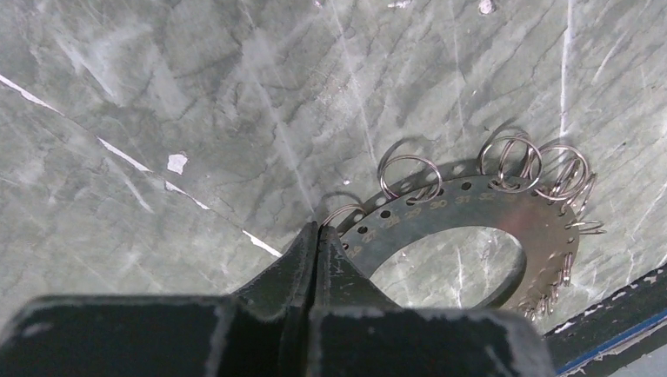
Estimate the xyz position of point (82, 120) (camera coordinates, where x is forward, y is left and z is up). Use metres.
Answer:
(0.111, 0.074, 0.020)

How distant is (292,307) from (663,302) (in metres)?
0.315

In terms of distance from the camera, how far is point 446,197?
0.155 meters

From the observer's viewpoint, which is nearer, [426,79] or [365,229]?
[426,79]

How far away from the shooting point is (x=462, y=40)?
121 millimetres

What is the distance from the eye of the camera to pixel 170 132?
0.119 meters

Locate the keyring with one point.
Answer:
(490, 204)

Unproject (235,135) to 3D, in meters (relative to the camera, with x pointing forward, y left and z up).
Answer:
(0.124, 0.032, 0.017)

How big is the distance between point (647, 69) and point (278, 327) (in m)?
0.174

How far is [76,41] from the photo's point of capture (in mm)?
99

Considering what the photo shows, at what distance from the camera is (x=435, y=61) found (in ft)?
0.404

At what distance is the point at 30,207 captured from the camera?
123 mm

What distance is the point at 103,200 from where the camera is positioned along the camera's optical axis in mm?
127

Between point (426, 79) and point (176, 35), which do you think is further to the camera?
point (426, 79)

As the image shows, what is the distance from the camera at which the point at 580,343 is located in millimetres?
272

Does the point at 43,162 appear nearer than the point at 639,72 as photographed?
Yes

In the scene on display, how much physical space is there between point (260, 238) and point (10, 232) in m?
0.084

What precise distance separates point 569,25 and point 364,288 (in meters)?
0.115
